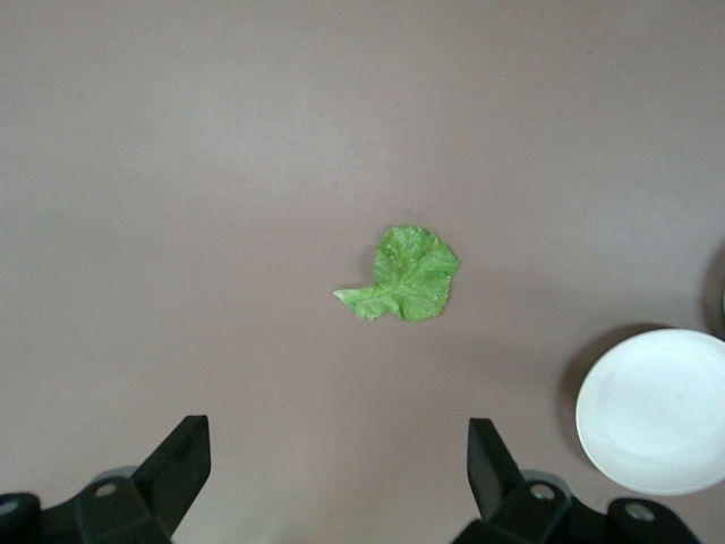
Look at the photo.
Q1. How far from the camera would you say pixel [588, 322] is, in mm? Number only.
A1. 584

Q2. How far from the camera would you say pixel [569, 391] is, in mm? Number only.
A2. 601

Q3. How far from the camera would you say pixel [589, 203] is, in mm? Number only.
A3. 561

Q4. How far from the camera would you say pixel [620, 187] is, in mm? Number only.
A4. 554

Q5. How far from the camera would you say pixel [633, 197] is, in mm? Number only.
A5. 554

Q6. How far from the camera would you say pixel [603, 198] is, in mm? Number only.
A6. 559

